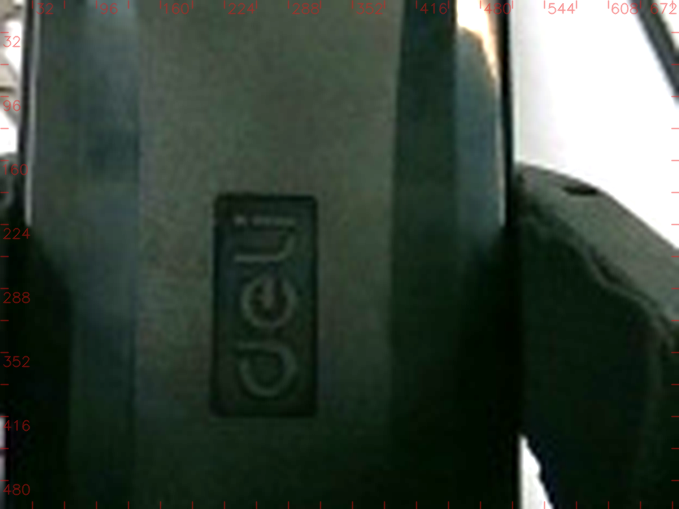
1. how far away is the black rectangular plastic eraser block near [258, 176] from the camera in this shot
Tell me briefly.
The black rectangular plastic eraser block near [258, 176] sits about 0.080 m away.
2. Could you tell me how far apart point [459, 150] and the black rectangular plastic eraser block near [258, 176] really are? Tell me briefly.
Best guess: 0.018 m.
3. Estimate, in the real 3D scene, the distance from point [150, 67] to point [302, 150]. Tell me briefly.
It comes to 0.015 m.
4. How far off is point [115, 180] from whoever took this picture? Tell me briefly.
Looks like 0.078 m.
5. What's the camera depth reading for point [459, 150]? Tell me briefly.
About 0.084 m from the camera.
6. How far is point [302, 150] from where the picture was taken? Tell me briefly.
Point [302, 150] sits about 0.081 m away.
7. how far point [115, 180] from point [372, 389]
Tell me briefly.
approx 0.027 m
